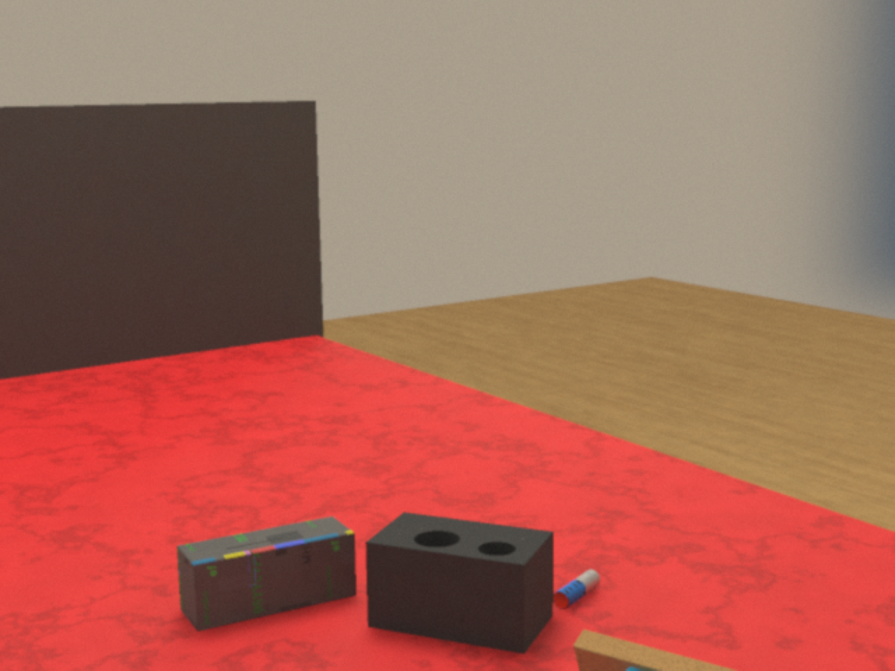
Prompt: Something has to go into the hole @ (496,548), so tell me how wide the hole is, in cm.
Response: 3

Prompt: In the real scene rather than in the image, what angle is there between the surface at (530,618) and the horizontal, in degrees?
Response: 90

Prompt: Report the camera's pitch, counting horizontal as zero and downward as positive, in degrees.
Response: 12

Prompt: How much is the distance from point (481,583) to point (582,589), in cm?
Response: 11

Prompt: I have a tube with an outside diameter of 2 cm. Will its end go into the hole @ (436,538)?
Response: Yes

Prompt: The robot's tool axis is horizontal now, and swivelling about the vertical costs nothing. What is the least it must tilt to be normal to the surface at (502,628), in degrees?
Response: 0

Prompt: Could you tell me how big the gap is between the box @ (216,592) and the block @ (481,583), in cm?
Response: 3

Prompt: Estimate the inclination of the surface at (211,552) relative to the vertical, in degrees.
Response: 89

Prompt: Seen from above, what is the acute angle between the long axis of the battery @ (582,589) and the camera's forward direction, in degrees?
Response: 35

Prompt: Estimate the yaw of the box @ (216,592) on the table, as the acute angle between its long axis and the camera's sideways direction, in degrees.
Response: 29

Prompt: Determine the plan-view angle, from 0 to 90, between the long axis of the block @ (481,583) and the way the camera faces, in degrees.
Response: 68

